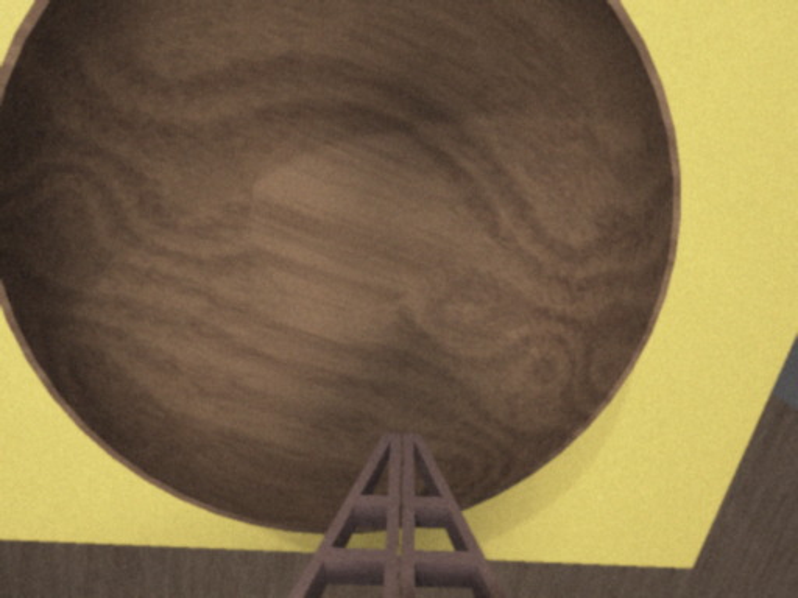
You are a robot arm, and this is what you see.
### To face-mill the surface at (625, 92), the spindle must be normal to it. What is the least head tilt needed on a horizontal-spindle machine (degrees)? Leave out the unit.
7

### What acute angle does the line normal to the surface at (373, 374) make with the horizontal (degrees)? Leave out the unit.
56

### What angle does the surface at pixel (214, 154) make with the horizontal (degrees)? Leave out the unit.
26

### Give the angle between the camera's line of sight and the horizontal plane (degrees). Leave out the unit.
69

